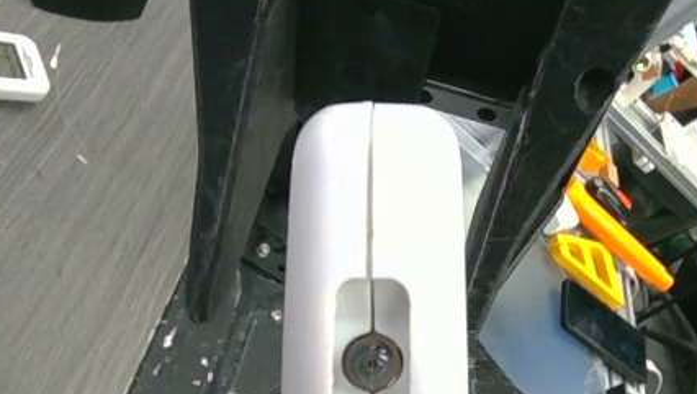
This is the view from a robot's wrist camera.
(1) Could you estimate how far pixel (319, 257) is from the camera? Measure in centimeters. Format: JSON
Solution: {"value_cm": 6.5}
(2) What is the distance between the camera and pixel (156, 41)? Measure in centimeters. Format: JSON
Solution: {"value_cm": 63.1}
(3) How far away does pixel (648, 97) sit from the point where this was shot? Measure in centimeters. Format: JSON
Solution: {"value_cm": 144.3}
